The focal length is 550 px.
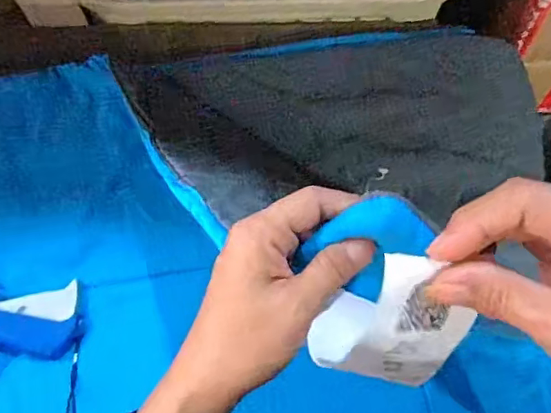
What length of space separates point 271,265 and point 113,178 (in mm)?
392

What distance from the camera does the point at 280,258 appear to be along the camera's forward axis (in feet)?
0.917

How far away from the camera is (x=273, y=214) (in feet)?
0.919

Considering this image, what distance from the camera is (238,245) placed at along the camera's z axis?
0.905ft

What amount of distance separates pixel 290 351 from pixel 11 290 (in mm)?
397

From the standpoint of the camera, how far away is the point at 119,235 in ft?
1.971

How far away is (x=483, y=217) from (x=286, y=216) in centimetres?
10.5

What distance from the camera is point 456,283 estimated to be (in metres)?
0.216

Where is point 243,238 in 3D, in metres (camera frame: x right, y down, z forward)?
(-0.015, 0.015, 0.276)

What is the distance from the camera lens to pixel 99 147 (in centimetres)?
63.2

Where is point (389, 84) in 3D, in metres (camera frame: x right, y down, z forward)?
(0.141, -0.151, 0.652)

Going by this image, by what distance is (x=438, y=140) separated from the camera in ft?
2.096

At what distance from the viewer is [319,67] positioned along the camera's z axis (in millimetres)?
662

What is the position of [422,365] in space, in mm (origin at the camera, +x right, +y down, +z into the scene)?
(69, 72, 258)

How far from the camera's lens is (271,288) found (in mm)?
271
